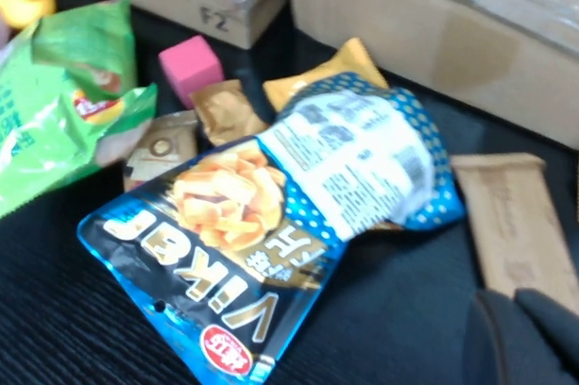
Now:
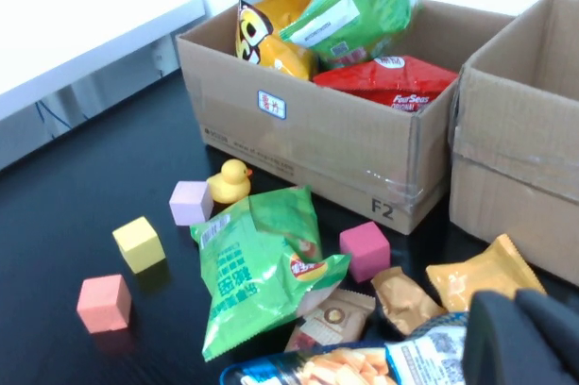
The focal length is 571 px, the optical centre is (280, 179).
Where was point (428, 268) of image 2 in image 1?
[265, 84]
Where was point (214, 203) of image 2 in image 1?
[9, 28]
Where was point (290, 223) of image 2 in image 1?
[89, 49]
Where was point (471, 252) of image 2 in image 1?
[319, 62]
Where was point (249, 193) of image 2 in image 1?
[52, 13]
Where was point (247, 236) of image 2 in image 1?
[20, 71]
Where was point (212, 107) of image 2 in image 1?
out of view
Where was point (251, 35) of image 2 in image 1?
out of view
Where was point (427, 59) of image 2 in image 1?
out of view
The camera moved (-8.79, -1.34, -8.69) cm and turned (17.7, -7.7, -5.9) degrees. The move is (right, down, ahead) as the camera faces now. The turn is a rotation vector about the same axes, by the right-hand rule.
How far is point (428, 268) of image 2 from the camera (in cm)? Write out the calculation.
Match in image 1: (265, 84)
Lens distortion: small
Corrected for the turn = (265, 84) rotated by (-17.7, 7.7, 5.9) degrees = (343, 265)
Disparity in x = 343 - 428 = -85 px
Pixels from centre = 343 - 280 = 63 px
Depth = (focal length × move right - pixels from centre × move ahead) / disparity = (571 × (-8.79) - 63 × (-8.69)) / (-85) = (-5019.09 - (-547.47)) / (-85) = -4471.62 / (-85) = 52.6 cm
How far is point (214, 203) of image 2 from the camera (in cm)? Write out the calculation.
Match in image 1: (9, 28)
Lens distortion: small
Corrected for the turn = (9, 28) rotated by (-17.7, 7.7, 5.9) degrees = (113, 190)
Disparity in x = 113 - 214 = -101 px
Pixels from centre = 113 - 280 = -167 px
Depth = (focal length × move right - pixels from centre × move ahead) / disparity = (571 × (-8.79) - (-167) × (-8.69)) / (-101) = (-5019.09 - 1451.23) / (-101) = -6470.32 / (-101) = 64.1 cm
